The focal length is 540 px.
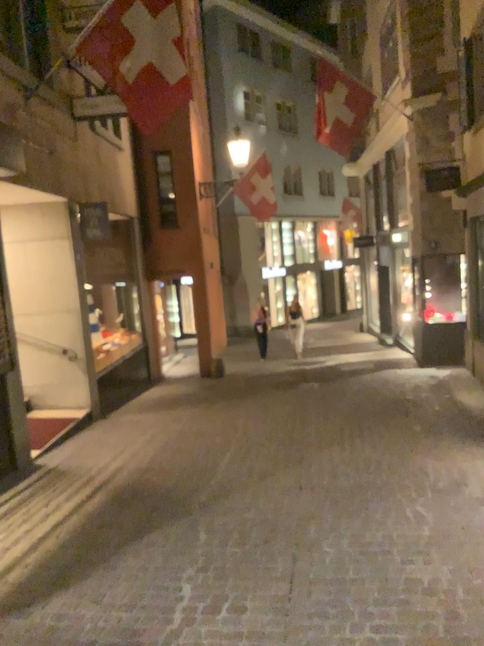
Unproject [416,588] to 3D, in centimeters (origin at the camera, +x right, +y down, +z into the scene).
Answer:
(92, 142, 285)

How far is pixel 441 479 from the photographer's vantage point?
4.37 m

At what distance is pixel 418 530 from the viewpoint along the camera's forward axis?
138 inches

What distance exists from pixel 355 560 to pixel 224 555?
79 cm

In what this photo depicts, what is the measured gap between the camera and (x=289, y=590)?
289 cm

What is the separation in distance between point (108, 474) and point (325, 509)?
2087 mm

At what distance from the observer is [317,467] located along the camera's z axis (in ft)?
16.2

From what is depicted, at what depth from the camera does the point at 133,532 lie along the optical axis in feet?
12.4

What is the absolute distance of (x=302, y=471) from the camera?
4852 mm

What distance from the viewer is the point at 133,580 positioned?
3.11 metres

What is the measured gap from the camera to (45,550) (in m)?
3.57

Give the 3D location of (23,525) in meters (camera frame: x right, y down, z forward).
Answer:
(-1.60, 1.53, 3.98)

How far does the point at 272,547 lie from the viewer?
11.2ft

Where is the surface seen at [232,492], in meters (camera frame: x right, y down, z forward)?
(-0.07, 1.45, 4.47)
